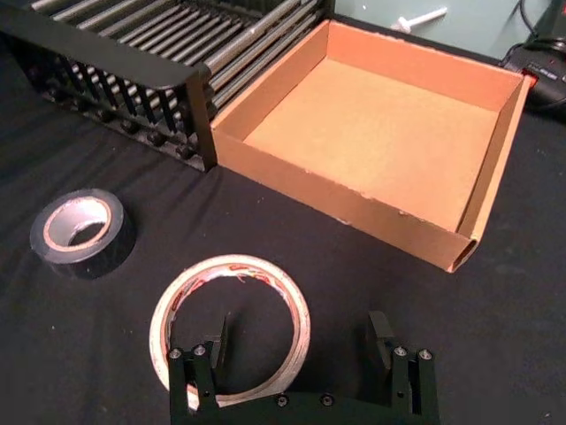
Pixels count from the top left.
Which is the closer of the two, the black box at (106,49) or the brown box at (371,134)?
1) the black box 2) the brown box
1

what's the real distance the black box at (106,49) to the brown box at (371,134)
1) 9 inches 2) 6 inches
1

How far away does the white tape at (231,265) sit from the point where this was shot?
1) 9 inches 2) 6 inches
1

